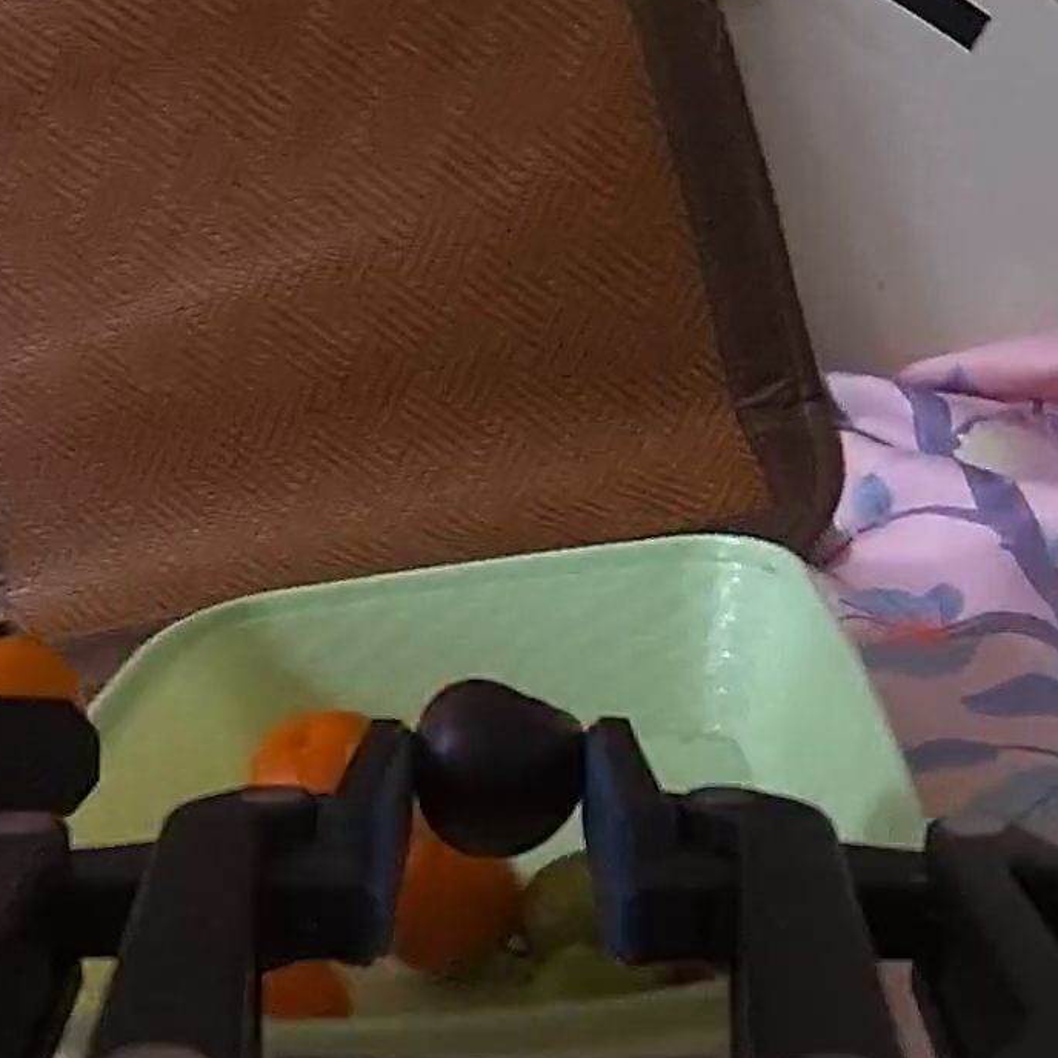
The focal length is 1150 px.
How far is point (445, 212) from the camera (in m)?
0.42
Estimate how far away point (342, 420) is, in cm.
45.2
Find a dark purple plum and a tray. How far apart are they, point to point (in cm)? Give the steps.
Dark purple plum: at (497, 766), depth ≈ 13.0 cm
Tray: at (720, 612), depth ≈ 29.0 cm
Offset across the image ≈ 5.7 cm
Depth offset = 29.0 − 13.0 = 16.0 cm
Total distance = √(offset across the image² + depth offset²) = √(5.7² + 16.0²) = 17.0 cm
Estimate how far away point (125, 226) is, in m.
0.43
